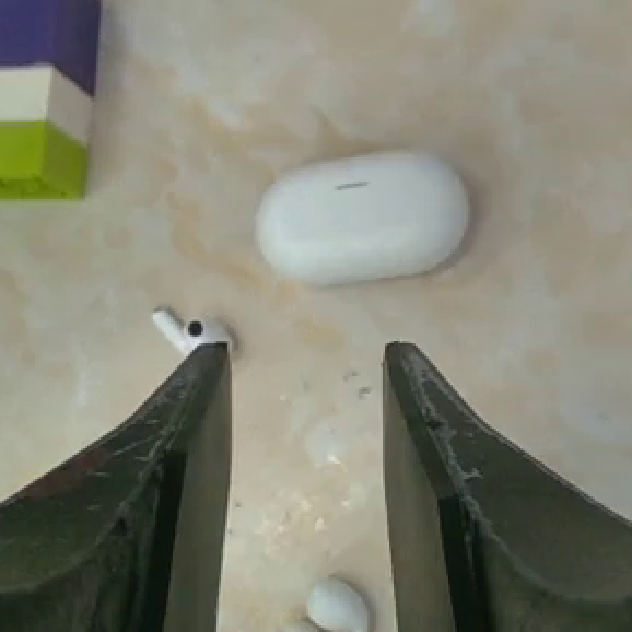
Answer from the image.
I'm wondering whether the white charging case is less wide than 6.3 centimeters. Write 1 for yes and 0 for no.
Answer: 1
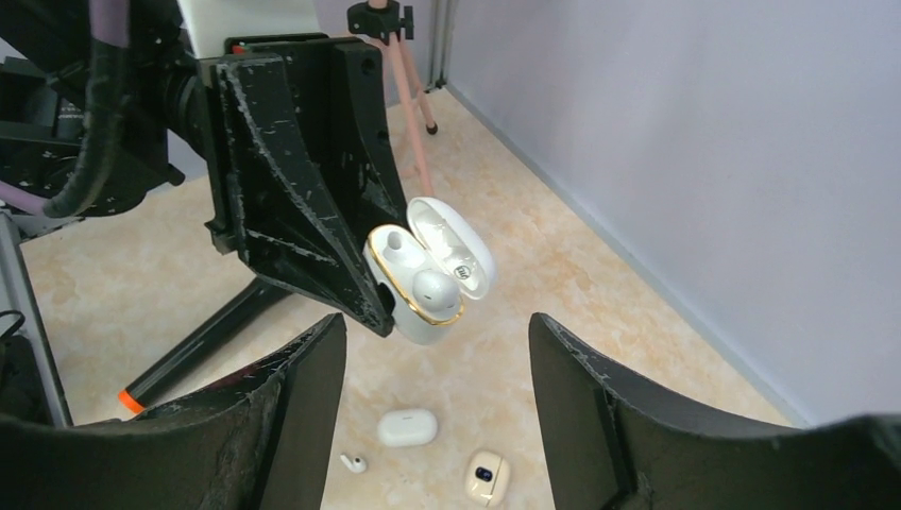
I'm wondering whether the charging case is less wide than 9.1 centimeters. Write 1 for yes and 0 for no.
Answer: 1
